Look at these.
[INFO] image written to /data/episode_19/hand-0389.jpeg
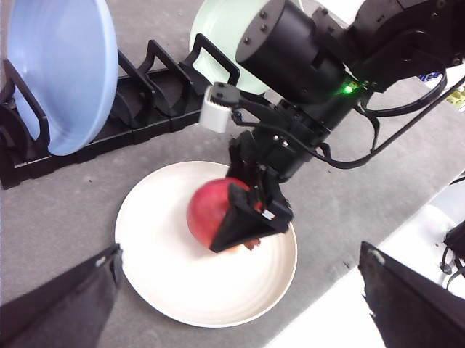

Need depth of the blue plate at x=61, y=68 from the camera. 38.4 cm
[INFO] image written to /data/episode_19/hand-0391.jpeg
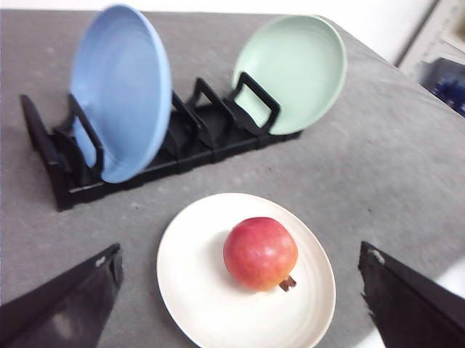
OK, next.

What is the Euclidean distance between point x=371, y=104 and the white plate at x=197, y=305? 62.4 cm
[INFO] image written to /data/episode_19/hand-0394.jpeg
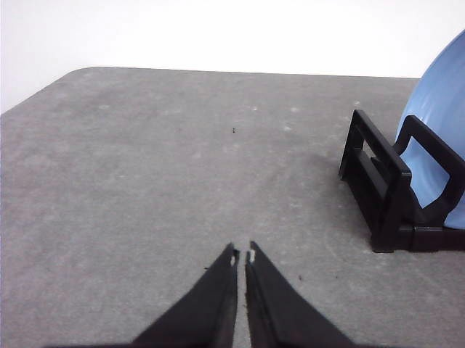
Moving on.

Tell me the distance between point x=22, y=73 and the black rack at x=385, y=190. 77.6 cm
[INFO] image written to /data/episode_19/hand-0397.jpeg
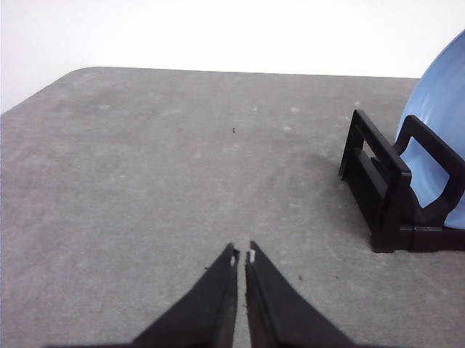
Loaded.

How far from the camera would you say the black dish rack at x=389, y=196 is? 25.5 cm
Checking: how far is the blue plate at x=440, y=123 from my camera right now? 34.5 cm
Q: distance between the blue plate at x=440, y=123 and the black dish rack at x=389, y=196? 14.7 cm
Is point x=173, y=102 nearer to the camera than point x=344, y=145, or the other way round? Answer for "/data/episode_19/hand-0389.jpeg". Point x=173, y=102
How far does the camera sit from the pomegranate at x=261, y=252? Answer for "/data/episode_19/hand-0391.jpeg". 33.9 cm
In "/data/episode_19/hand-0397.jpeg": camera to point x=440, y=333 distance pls 21.9 cm
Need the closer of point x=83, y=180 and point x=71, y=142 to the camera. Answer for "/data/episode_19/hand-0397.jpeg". Point x=83, y=180
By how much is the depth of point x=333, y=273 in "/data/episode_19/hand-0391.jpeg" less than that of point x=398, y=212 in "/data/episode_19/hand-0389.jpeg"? 9.4 cm
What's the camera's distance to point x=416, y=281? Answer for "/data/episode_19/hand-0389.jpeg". 9.6 cm
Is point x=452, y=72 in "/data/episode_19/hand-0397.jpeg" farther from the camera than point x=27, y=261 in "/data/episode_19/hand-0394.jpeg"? Yep
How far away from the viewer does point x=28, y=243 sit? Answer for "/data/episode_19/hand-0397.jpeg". 28.0 cm
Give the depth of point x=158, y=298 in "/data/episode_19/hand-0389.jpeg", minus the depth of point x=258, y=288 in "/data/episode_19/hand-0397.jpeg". 23.8 cm
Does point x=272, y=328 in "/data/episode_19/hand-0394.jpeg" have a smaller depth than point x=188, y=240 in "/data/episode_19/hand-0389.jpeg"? Yep
